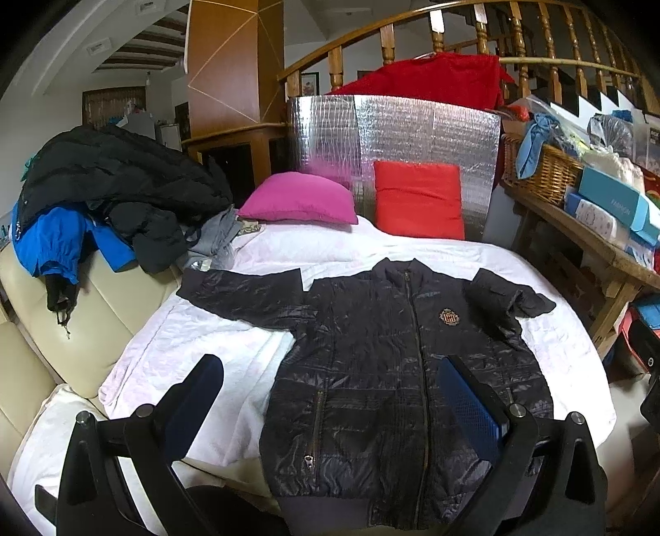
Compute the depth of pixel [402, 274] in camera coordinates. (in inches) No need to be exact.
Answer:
about 25 in
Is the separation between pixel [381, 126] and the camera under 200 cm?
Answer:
yes
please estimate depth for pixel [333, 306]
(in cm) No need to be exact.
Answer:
about 55 cm
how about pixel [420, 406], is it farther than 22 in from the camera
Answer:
no
